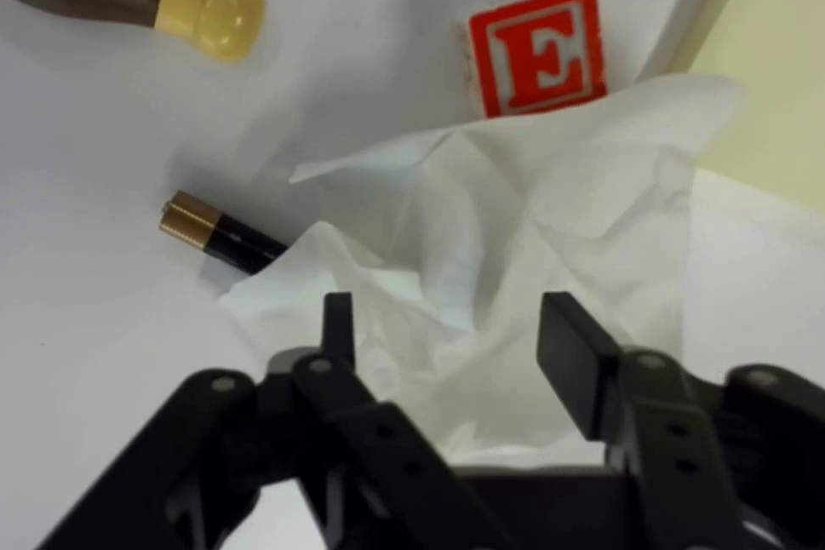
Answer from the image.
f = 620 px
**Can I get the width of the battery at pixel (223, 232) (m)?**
0.014

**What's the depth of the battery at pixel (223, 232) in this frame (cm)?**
19.4

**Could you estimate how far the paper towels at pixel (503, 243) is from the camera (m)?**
0.170

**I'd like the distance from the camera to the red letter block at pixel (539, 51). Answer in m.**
0.150

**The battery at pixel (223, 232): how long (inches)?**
1.5

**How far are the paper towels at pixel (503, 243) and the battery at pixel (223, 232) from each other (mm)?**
84

